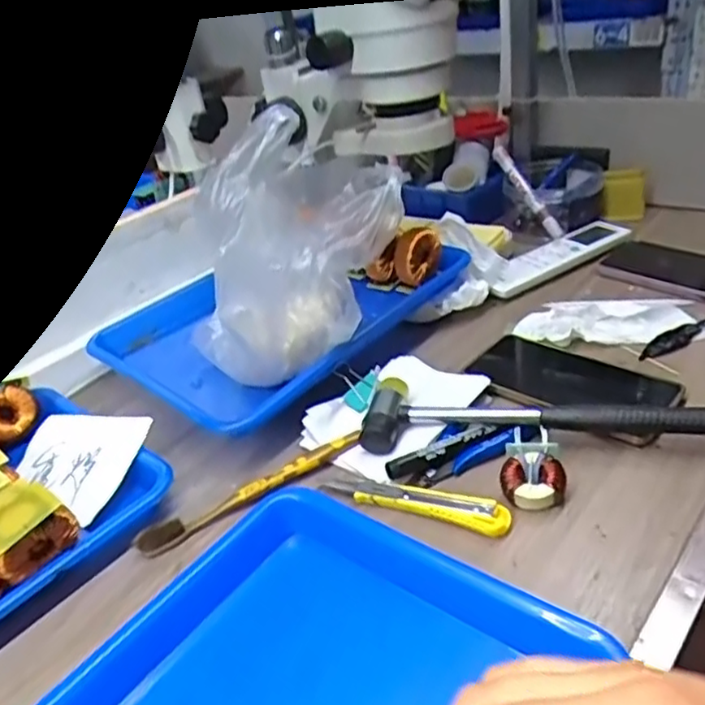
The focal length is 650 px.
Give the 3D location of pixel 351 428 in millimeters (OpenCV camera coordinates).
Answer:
(-1, 63, 541)

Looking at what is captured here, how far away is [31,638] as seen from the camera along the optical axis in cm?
41.3

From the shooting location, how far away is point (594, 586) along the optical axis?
385 mm

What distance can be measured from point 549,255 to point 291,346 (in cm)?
32.7

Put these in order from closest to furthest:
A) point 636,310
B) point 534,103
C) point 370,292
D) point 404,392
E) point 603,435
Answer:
point 603,435
point 404,392
point 636,310
point 370,292
point 534,103

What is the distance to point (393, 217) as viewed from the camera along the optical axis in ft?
1.689

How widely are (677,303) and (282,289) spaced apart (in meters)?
0.375

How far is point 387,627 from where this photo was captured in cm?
37.2

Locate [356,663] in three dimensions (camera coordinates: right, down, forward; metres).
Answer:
(0.002, 0.171, 0.358)

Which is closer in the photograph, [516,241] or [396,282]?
[396,282]

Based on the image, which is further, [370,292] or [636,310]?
[370,292]

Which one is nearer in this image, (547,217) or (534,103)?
(547,217)

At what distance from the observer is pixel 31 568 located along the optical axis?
42.9cm

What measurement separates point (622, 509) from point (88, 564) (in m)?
0.362

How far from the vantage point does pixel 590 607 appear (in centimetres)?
37.2

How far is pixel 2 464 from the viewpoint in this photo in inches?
19.10

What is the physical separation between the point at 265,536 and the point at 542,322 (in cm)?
32.6

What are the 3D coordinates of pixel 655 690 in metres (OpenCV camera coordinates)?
(0.073, 0.082, 0.158)

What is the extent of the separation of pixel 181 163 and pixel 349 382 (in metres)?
0.436

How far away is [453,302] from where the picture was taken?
0.630 m

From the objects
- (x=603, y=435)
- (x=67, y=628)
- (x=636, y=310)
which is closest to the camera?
(x=67, y=628)

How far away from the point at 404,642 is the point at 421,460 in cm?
14.0

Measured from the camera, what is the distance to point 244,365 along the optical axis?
534mm
